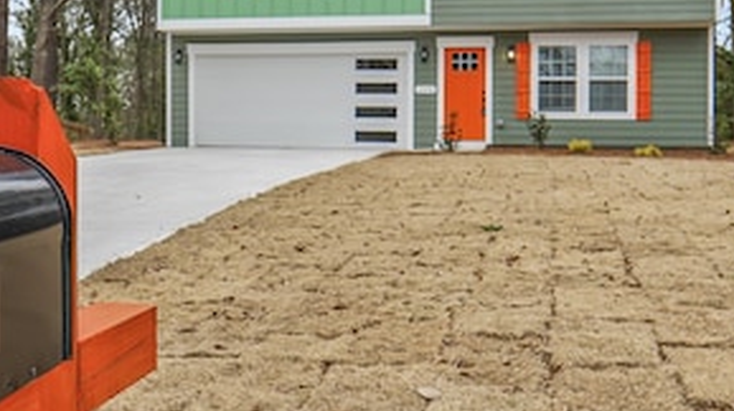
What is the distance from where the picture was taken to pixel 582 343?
345cm

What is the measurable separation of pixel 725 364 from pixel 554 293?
3.51ft

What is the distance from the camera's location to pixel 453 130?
580 inches

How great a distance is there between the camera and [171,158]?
11656mm

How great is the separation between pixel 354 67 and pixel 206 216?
349 inches

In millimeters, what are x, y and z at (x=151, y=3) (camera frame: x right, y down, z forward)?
(-5773, -5391, 23587)

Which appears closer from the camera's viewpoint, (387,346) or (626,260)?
(387,346)

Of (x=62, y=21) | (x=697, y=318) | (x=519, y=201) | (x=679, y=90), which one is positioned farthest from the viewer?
(x=62, y=21)

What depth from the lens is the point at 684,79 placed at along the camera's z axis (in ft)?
47.4

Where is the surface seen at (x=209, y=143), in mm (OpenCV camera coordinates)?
(-2706, -1067, 15314)

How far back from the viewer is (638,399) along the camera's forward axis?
289 centimetres

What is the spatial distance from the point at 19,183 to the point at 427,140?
46.1 feet

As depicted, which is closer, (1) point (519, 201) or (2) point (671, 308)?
(2) point (671, 308)

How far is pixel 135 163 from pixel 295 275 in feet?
21.9

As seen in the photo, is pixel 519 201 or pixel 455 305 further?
pixel 519 201

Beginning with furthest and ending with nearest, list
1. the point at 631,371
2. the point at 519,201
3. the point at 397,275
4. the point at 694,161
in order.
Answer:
the point at 694,161 > the point at 519,201 > the point at 397,275 > the point at 631,371

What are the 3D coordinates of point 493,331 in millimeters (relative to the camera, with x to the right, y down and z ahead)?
(483, 484, 3625)

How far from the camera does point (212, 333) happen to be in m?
3.57

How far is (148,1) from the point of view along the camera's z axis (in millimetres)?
23380

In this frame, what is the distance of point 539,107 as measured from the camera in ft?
48.0

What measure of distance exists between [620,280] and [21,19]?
1954 cm

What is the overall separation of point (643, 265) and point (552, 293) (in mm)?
838

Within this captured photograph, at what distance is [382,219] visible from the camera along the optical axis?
627 cm
